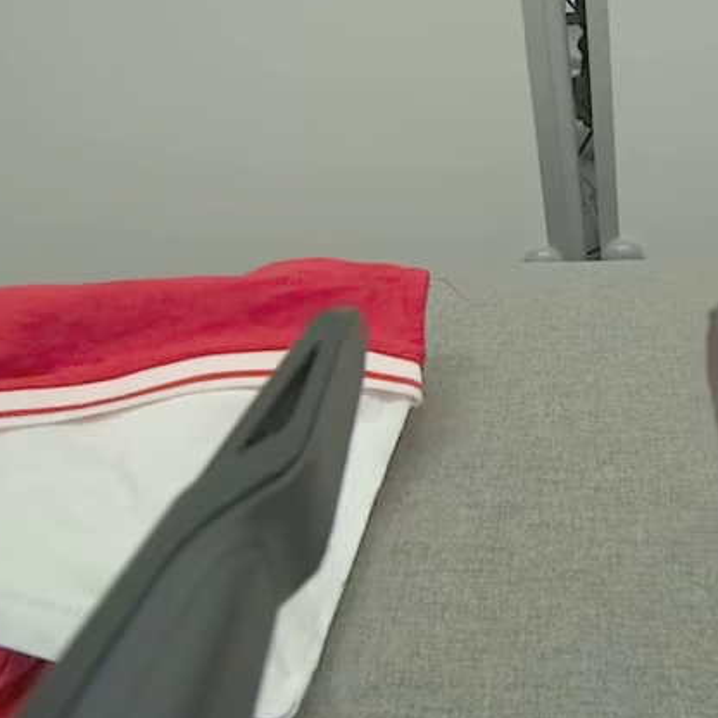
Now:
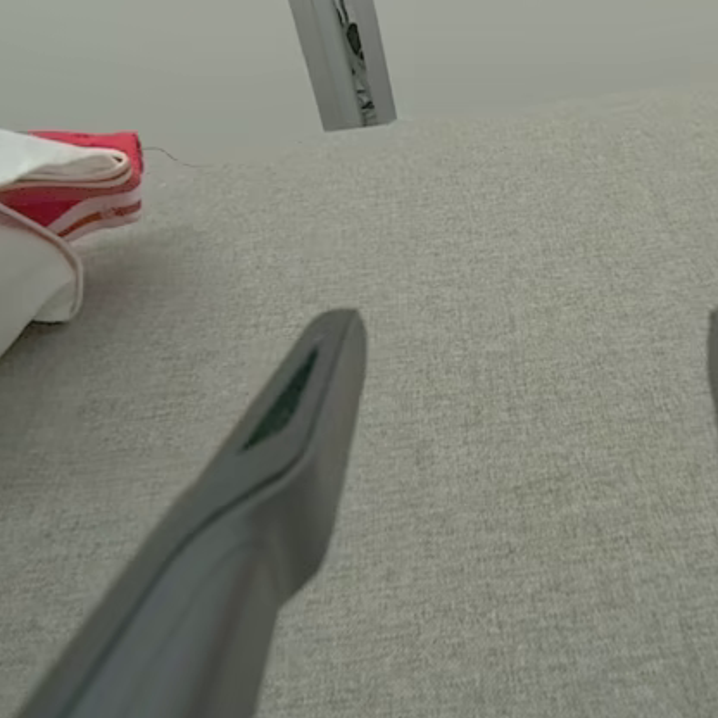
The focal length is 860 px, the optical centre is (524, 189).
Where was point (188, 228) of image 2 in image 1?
[472, 360]
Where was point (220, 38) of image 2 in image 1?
[462, 146]
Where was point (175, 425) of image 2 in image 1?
[488, 582]
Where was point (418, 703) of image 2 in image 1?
out of view
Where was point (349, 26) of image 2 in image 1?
[583, 144]
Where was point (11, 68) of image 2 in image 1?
[274, 158]
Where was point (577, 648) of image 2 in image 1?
out of view
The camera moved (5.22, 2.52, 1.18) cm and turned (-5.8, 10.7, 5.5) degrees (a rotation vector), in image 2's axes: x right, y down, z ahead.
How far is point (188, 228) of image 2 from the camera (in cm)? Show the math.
In image 1: (472, 360)
Lens distortion: small
Without the rotation = (472, 360) rotated by (5.8, -10.7, -5.5) degrees = (322, 286)
Disparity in x = 322 - 188 = 134 px
Pixels from centre = 322 - 524 = -202 px
Depth = (focal length · move right - pixels from centre · move ahead) / disparity = (860 · 5.22 - (-202) · 1.18) / 134 = (4489.2 - (-238.36)) / 134 = 4727.56 / 134 = 35.3 cm
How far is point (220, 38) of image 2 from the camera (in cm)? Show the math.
In image 1: (462, 146)
Lens distortion: small
Without the rotation = (462, 146) rotated by (5.8, -10.7, -5.5) degrees = (287, 69)
Disparity in x = 287 - 220 = 67 px
Pixels from centre = 287 - 524 = -237 px
Depth = (focal length · move right - pixels from centre · move ahead) / disparity = (860 · 5.22 - (-237) · 1.18) / 67 = (4489.2 - (-279.66)) / 67 = 4768.86 / 67 = 71.2 cm
